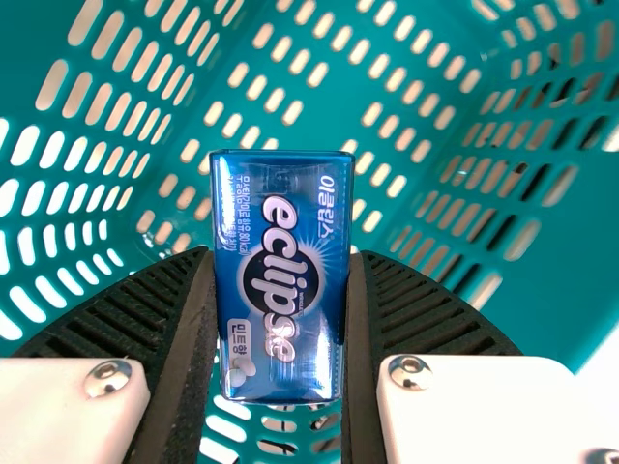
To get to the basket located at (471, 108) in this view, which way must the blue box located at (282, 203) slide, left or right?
right

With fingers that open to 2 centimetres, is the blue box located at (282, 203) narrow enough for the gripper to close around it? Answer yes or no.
no

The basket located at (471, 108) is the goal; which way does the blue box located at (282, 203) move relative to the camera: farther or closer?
farther

